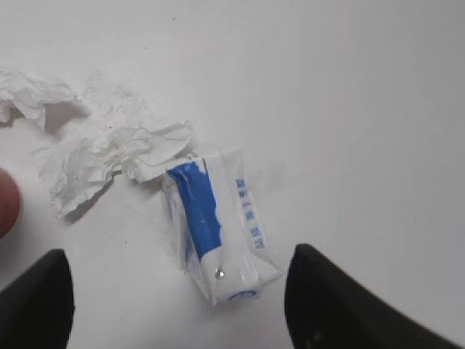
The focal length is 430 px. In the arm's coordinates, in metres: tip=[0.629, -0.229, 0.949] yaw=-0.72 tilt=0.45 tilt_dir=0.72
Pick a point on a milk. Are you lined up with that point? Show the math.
Milk: pixel (216, 227)
Where the gripper would land: (162, 237)
Offset right in the picture ~ 0.020 m
Offset up in the picture ~ 0.012 m
Picture right, in the arm's axes = (cos(yaw), sin(yaw)) = (cos(-0.72), sin(-0.72)) = (0.752, -0.659)
Picture up, in the arm's axes = (-sin(yaw), cos(yaw)) = (0.659, 0.752)
Move = offset right * picture right + offset up * picture up = 0.020 * (0.752, -0.659) + 0.012 * (0.659, 0.752) = (0.023, -0.004) m
Target = tip + move = (0.629, -0.229) + (0.023, -0.004) = (0.652, -0.233) m
Distance to move = sqrt(0.023**2 + (-0.004)**2) = 0.023 m
Lined up (within 0.02 m)? 0.023 >= 0.02, so no
